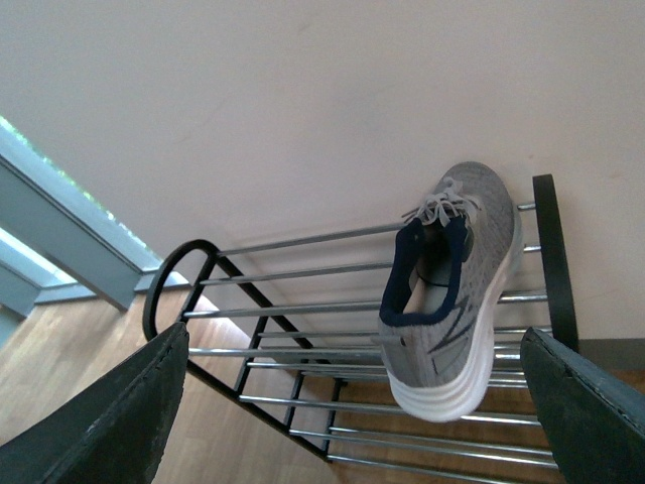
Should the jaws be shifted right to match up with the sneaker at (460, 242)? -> Yep.
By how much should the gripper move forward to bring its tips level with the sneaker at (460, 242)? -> 191 millimetres.
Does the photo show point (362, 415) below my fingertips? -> Yep.
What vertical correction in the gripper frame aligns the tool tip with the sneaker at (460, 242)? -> Down by 80 millimetres.
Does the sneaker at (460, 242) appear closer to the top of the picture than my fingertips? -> Yep.
